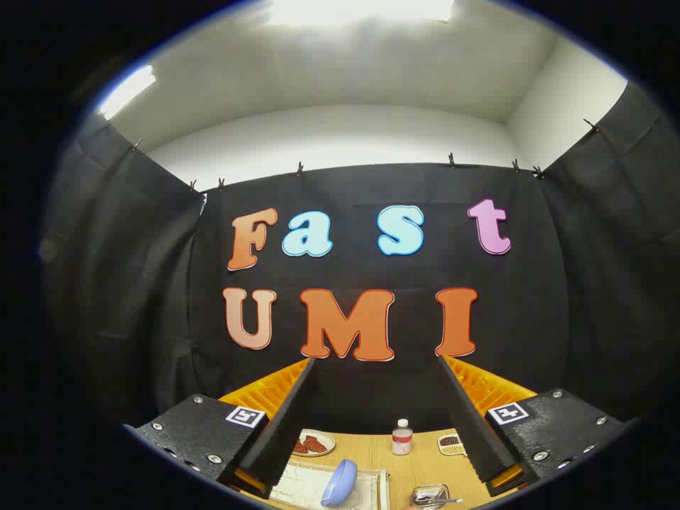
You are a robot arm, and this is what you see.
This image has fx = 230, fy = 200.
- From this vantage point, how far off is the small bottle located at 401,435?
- 41.4 centimeters
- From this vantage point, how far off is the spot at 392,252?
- 83.9 centimeters
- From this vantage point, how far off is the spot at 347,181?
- 103.0 centimeters
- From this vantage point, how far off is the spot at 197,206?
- 119.1 centimeters
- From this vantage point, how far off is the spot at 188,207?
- 112.4 centimeters
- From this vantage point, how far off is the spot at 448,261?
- 77.9 centimeters
